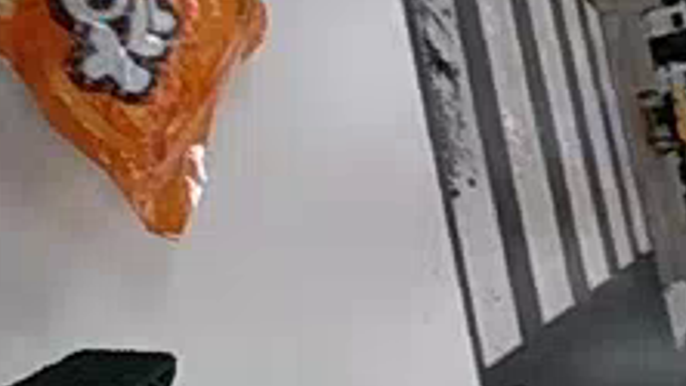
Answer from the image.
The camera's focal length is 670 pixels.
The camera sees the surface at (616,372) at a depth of 390.8 cm.
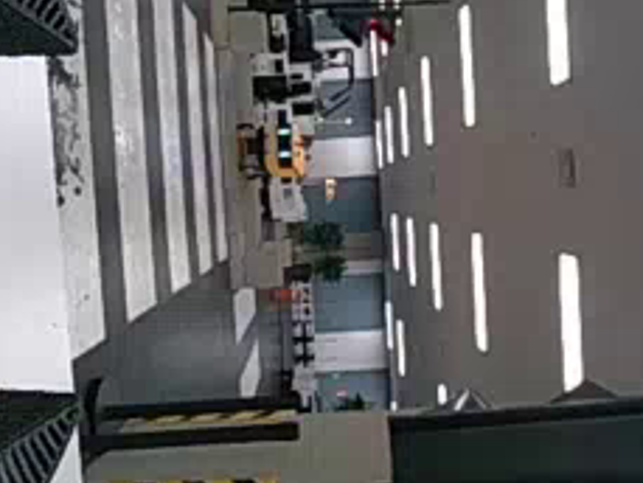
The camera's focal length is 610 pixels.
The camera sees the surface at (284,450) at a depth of 255.1 cm.
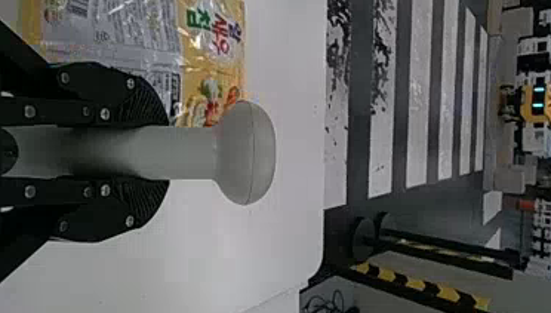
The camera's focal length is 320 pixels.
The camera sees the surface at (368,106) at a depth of 232.1 cm.
